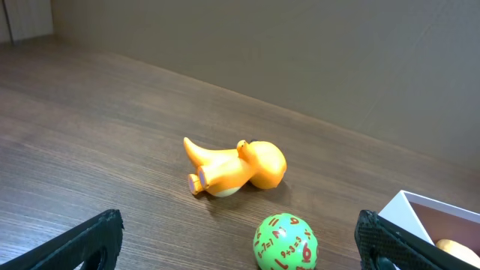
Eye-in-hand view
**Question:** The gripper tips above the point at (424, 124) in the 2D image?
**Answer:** Nope.

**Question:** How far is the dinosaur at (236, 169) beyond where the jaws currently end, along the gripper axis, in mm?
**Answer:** About 180mm.

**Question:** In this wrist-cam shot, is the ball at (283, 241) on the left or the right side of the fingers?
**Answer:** For the ball at (283, 241), it's right.

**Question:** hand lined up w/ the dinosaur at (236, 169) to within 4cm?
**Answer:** nope

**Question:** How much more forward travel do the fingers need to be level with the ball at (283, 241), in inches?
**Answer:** Something like 3.5in.

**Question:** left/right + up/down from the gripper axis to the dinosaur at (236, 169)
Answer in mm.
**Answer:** Shift 5mm to the left and 96mm down.

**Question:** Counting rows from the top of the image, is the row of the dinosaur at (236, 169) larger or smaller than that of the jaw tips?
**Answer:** The row number is smaller for the dinosaur at (236, 169).

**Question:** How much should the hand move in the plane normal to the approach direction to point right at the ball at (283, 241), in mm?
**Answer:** It's 40mm to the right and 117mm down.

